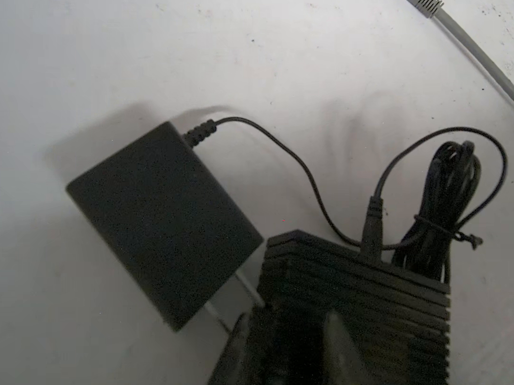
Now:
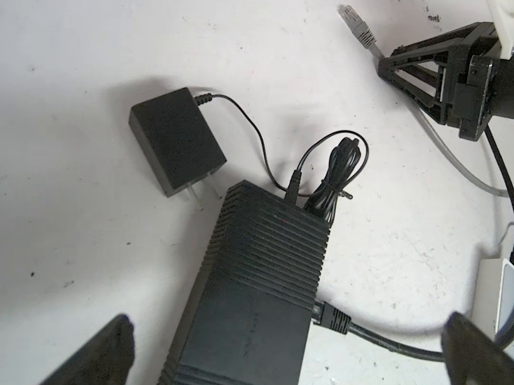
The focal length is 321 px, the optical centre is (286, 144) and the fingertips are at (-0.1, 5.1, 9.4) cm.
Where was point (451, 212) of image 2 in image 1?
out of view
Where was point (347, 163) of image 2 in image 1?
[463, 185]
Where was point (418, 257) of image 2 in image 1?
out of view
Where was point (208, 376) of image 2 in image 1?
out of view
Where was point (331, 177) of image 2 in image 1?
[436, 210]
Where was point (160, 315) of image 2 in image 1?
out of view
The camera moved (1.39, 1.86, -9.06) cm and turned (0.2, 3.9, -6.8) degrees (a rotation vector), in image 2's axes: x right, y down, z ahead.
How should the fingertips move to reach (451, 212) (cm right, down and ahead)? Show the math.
Match in image 1: out of view, so can't triangulate
Depth by eye: about 30.9 cm
Right of the camera: about 15.9 cm
Down from the camera: about 6.1 cm
Offset = (right, down, depth) - fingertips = (15.9, 6.1, 30.9) - (-0.1, 5.1, 9.4) = (16.0, 1.0, 21.5) cm
Between the fingers? no
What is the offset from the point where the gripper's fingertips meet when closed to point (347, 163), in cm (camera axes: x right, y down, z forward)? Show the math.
Match in image 1: (463, 185)
Lens distortion: small
Corrected for the turn = (463, 185) rotated by (-0.2, -3.9, 6.8) degrees = (430, 203)
Parallax in x = 430 - 347 = 83 px
Pixels from centre = 430 - 286 = 144 px
Depth = (focal length * move right - pixels from centre * move ahead) / parallax = (321 * 1.39 - 144 * (-9.06)) / 83 = (446.19 - (-1304.64)) / 83 = 1750.83 / 83 = 21.1 cm
Right of the camera = (x - centre x) * depth / focal length = (347 - 286) * 21.1 / 321 = 4.0 cm
Down from the camera = (y - centre y) * depth / focal length = (163 - 144) * 21.1 / 321 = 1.2 cm
Offset = (right, down, depth) - fingertips = (4.0, 1.2, 21.1) - (-0.1, 5.1, 9.4) = (4.1, -3.9, 11.7) cm
Between the fingers? no
